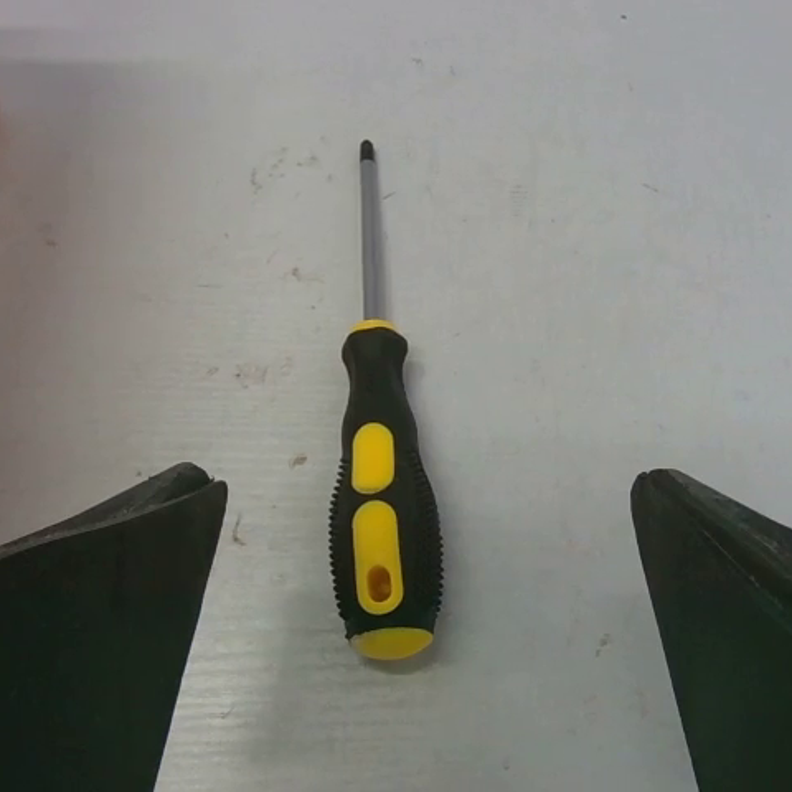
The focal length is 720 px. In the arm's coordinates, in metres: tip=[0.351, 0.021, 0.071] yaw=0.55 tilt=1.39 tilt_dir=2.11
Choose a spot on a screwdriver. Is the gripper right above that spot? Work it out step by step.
Screwdriver: pixel (381, 494)
Where the gripper would land: (422, 544)
Error right in the image ≈ -0.011 m
Error up in the image ≈ 0.013 m
Image right, in the arm's axes = (cos(yaw), sin(yaw)) = (cos(0.55), sin(0.55)) = (0.853, 0.523)
Image up, in the arm's axes = (-sin(yaw), cos(yaw)) = (-0.523, 0.853)
Move = error right × image right + error up × image up = -0.011 × (0.853, 0.523) + 0.013 × (-0.523, 0.853) = (-0.016, 0.005) m
Target = tip + move = (0.351, 0.021) + (-0.016, 0.005) = (0.335, 0.026) m
Distance to move = √((-0.016)² + 0.005²) = 0.017 m
Lined up (within 0.02 m)? 0.017 < 0.02, so yes
